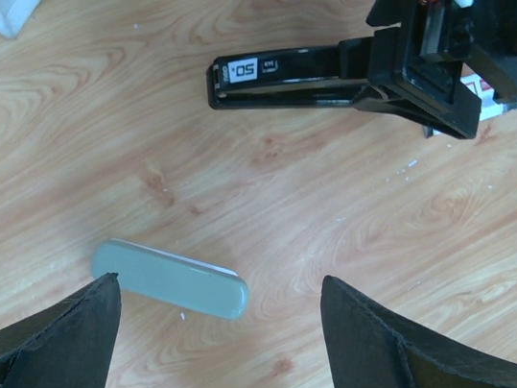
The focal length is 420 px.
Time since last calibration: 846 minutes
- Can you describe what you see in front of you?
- I'm looking down at a light wood-grain surface with a pale, rounded oblong object on it. A black mechanical-looking object with a white label reaches in from the upper right, and my two dark gripper fingers show at the bottom. A bit of something whitish is visible in the top left corner.
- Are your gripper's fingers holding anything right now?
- No, they're empty.
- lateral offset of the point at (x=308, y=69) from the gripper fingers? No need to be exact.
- It's 6 centimeters to the right.
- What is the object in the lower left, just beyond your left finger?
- It's a pale blue-grey block or case with rounded ends.
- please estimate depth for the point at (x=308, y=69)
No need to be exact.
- That's 27 centimeters.
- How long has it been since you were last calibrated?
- 846 minutes
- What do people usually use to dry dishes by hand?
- A dish towel.
